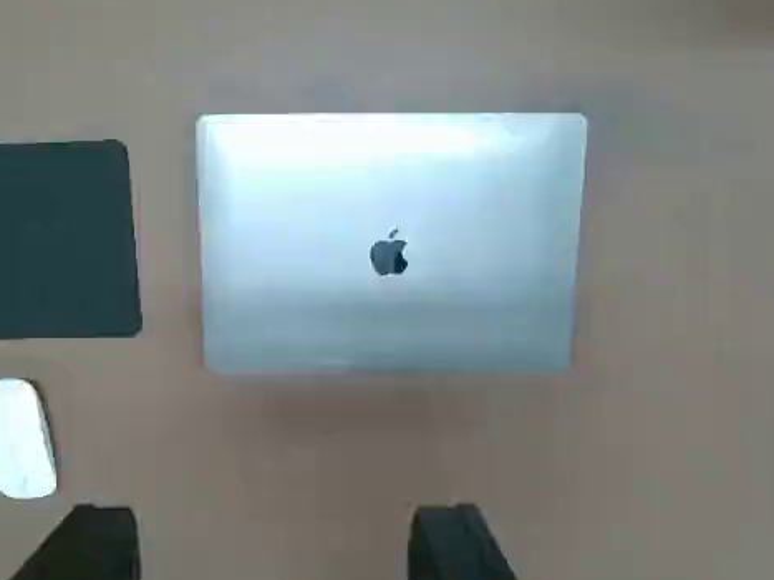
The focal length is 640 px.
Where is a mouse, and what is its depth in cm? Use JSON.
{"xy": [10, 415], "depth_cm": 54.7}
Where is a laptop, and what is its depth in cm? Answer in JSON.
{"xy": [375, 244], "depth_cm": 52.0}
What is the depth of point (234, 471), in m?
0.571
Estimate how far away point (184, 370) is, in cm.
55.3
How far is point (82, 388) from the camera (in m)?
0.559
